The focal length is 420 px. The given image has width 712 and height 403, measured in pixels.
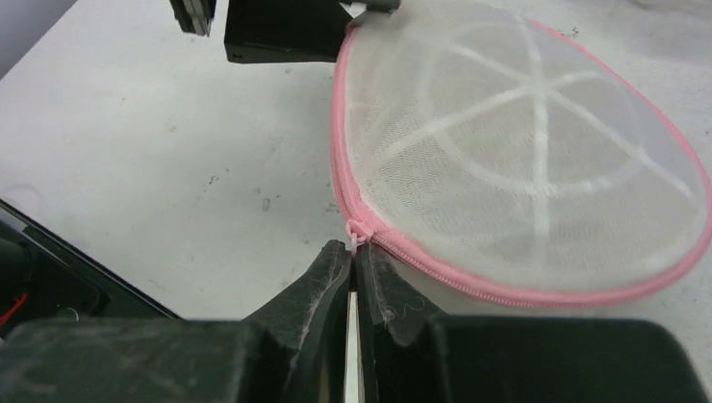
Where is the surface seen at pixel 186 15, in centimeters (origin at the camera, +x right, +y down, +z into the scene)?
(-7.8, -8.5, 19.0)

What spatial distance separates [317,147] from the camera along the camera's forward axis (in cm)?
36.3

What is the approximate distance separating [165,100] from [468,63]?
358mm

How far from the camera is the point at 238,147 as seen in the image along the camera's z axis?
38.3 cm

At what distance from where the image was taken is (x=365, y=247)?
5.30 inches

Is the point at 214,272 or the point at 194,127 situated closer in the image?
the point at 214,272

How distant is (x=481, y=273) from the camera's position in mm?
141

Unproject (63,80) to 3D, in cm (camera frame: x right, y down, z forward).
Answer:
(-34.2, -14.2, 48.7)

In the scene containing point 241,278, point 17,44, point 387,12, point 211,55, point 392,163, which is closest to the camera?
point 392,163

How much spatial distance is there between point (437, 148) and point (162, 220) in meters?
0.293

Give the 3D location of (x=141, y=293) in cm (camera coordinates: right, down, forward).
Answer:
(-17.5, 7.5, 34.2)

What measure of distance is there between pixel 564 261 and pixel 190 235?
29.7 cm

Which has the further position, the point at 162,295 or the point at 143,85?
the point at 143,85

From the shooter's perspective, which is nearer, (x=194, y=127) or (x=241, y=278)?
(x=241, y=278)

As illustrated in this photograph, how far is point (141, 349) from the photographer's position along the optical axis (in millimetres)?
32

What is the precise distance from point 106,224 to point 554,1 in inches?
17.95

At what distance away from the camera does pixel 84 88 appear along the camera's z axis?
471 millimetres

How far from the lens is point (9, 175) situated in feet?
1.435

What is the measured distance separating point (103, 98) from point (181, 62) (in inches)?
3.74

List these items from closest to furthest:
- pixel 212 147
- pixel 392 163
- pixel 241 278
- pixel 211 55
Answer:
1. pixel 392 163
2. pixel 241 278
3. pixel 212 147
4. pixel 211 55

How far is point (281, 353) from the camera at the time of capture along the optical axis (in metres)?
0.043

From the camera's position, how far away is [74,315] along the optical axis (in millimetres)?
335

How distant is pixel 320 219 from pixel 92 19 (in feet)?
1.438
